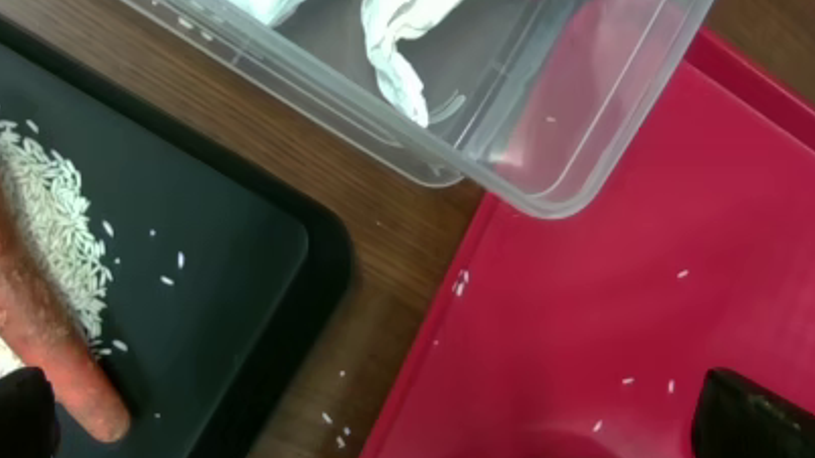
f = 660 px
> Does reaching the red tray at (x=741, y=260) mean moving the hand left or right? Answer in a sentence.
For alignment with the red tray at (x=741, y=260), the direction of travel is right.
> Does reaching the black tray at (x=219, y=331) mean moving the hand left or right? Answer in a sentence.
For alignment with the black tray at (x=219, y=331), the direction of travel is left.
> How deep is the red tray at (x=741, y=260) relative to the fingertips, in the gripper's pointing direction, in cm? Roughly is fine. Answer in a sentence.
Along the gripper's pointing direction, the red tray at (x=741, y=260) lies ahead of the fingertips by 24 cm.
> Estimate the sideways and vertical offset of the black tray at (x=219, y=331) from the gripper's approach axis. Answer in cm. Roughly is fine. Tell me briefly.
It's 7 cm to the left and 12 cm down.
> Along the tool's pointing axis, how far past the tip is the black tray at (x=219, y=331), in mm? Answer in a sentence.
The remaining forward travel before the fingers are even with the black tray at (x=219, y=331) is 157 mm.
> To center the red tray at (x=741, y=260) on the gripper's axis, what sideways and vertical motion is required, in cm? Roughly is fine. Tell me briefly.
Go 21 cm to the right and 14 cm down.
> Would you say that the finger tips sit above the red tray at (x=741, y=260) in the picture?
No.
